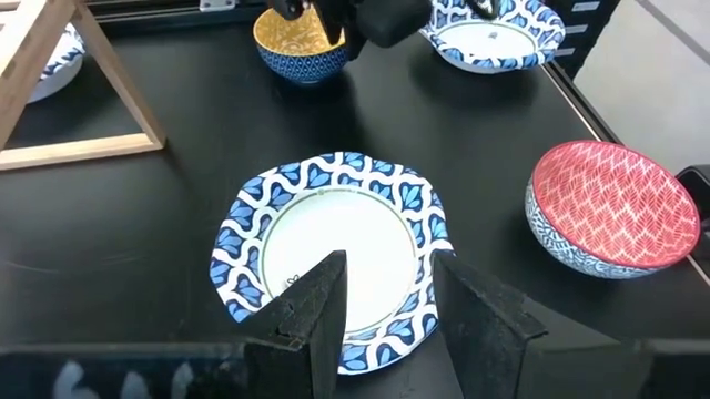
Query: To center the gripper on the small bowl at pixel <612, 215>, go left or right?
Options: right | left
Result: right
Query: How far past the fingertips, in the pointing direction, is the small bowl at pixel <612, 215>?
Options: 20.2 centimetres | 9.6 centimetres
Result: 20.2 centimetres
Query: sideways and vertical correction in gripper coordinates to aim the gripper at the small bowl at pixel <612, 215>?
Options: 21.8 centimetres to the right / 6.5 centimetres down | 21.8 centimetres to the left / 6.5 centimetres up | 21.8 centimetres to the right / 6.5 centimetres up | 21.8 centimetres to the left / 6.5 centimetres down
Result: 21.8 centimetres to the right / 6.5 centimetres down
